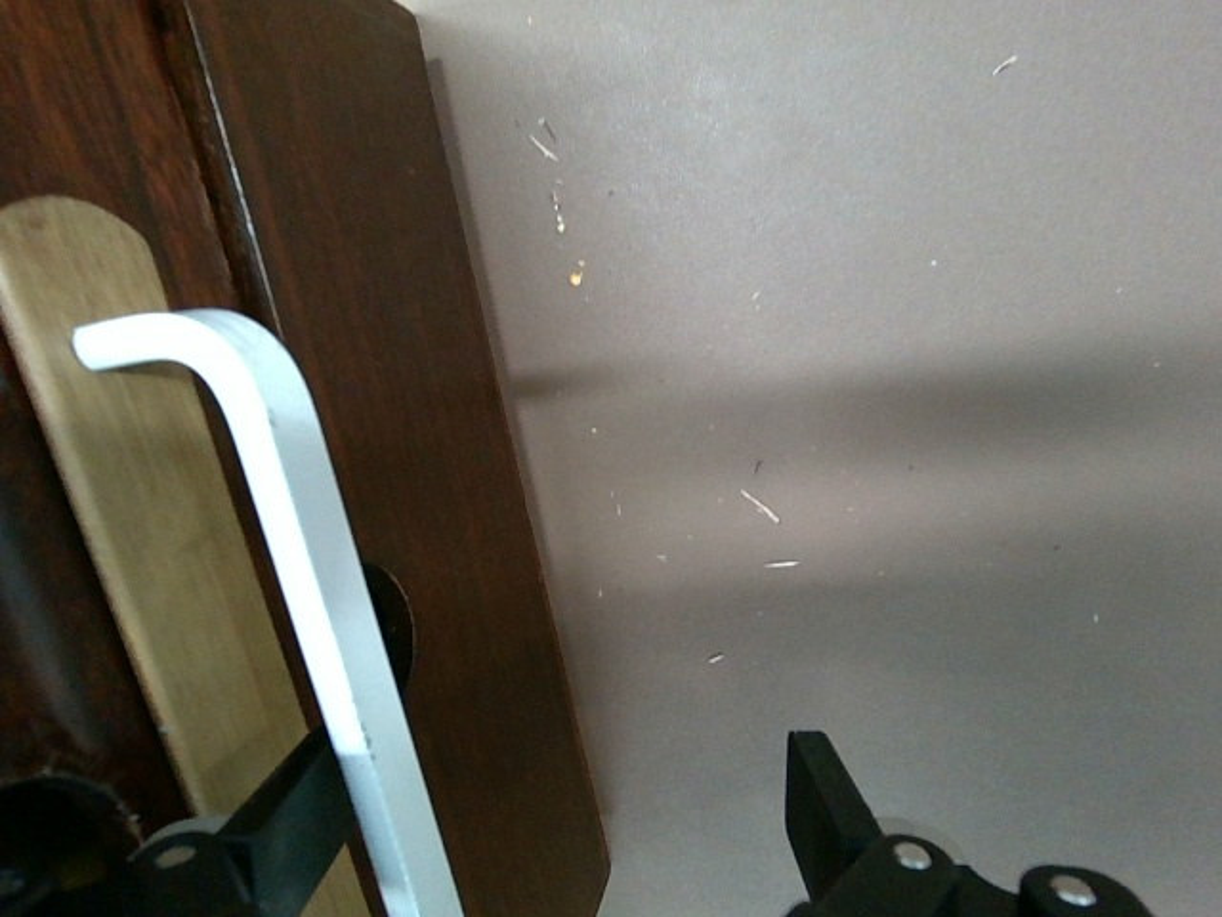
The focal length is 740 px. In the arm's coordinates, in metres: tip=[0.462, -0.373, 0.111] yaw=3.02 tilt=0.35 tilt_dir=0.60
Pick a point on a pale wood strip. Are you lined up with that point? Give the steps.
Pale wood strip: pixel (134, 554)
Where the gripper would land: (674, 536)
Gap right in the picture: about -0.063 m
Gap up in the picture: about 0.059 m (measured in the arm's xy plane; from this camera angle, the point appears below the landing spot)
Picture right, in the arm's axes = (cos(yaw), sin(yaw)) = (cos(3.02), sin(3.02)) = (-0.993, 0.121)
Picture up, in the arm's axes = (-sin(yaw), cos(yaw)) = (-0.121, -0.993)
Move = gap right * picture right + gap up * picture up = -0.063 * (-0.993, 0.121) + 0.059 * (-0.121, -0.993) = (0.055, -0.066) m
Target = tip + move = (0.462, -0.373) + (0.055, -0.066) = (0.517, -0.439) m
Distance to move = sqrt(0.055^2 + (-0.066)^2) = 0.086 m
Lined up (within 0.02 m)? 0.086 >= 0.02, so no
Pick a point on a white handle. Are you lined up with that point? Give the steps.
White handle: pixel (289, 554)
Where the gripper would land: (674, 536)
Gap right in the picture: about -0.034 m
Gap up in the picture: about 0.059 m (measured in the arm's xy plane; from this camera angle, the point appears below the landing spot)
Picture right, in the arm's axes = (cos(yaw), sin(yaw)) = (cos(3.02), sin(3.02)) = (-0.993, 0.121)
Picture up, in the arm's axes = (-sin(yaw), cos(yaw)) = (-0.121, -0.993)
Move = gap right * picture right + gap up * picture up = -0.034 * (-0.993, 0.121) + 0.059 * (-0.121, -0.993) = (0.027, -0.063) m
Target = tip + move = (0.462, -0.373) + (0.027, -0.063) = (0.489, -0.436) m
Distance to move = sqrt(0.027^2 + (-0.063)^2) = 0.069 m
Lined up (within 0.02 m)? 0.069 >= 0.02, so no
